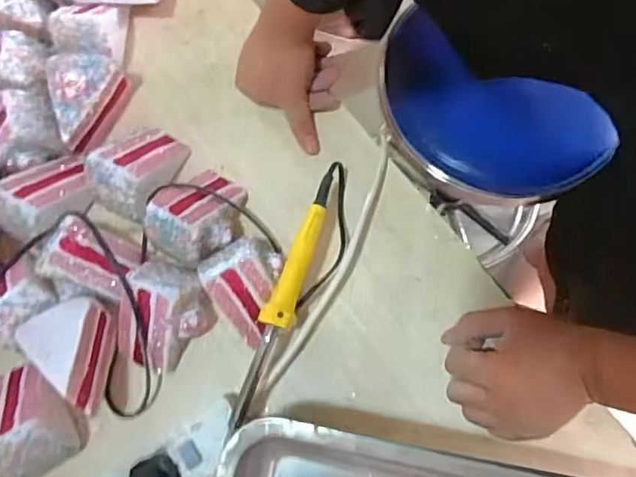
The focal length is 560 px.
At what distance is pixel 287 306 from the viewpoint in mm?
464

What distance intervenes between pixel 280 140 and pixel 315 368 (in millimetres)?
228

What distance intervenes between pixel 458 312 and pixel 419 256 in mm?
60

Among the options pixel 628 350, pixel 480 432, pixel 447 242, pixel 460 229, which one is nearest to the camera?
pixel 628 350

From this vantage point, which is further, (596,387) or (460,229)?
(460,229)

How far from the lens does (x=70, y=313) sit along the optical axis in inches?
18.56

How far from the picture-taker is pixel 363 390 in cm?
49.2

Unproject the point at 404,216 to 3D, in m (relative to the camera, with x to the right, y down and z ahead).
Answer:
(0.082, -0.020, 0.527)

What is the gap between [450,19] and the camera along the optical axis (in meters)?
0.578

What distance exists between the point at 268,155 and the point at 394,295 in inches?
7.38

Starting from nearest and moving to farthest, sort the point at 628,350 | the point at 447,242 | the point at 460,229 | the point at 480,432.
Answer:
1. the point at 628,350
2. the point at 480,432
3. the point at 447,242
4. the point at 460,229

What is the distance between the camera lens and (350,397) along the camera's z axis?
490 millimetres

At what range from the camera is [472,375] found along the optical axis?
1.471ft

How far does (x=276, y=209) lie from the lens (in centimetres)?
53.9

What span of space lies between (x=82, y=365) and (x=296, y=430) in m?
0.185

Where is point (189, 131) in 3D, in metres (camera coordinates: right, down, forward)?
(-0.127, -0.107, 0.566)

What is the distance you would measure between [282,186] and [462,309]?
20.6 centimetres

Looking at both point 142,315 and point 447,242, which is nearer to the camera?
point 142,315

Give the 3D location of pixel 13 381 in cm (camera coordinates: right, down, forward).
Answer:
(-25.5, 11.9, 49.7)

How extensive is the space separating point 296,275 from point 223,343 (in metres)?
0.099

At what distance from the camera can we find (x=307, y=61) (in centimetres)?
51.9

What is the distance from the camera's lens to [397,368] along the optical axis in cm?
49.5
